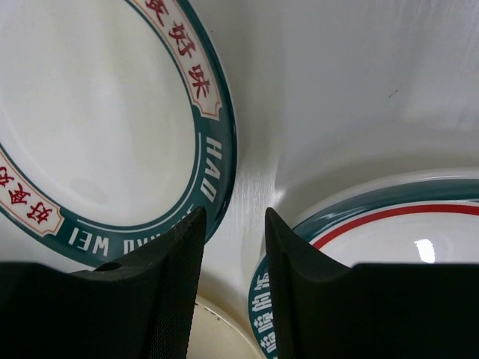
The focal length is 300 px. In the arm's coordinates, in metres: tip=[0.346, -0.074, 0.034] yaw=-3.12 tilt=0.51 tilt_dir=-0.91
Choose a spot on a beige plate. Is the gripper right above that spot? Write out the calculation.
Beige plate: at (217, 336)
Going straight down, the gripper lands at: (247, 196)
Gap right in the image ≈ -0.023 m
Gap up in the image ≈ -0.132 m
Image right, in the arm's axes = (cos(yaw), sin(yaw)) = (cos(-3.12), sin(-3.12)) = (-1.000, -0.022)
Image up, in the arm's axes = (-sin(yaw), cos(yaw)) = (0.022, -1.000)
Move = gap right × image right + gap up × image up = -0.023 × (-1.000, -0.022) + (-0.132) × (0.022, -1.000) = (0.020, 0.133) m
Goal = tip + move = (0.346, -0.074) + (0.020, 0.133) = (0.366, 0.059) m
Distance to move = √(0.020² + 0.133²) = 0.134 m
Lined up (within 0.02 m)? 0.134 ≥ 0.02, so no
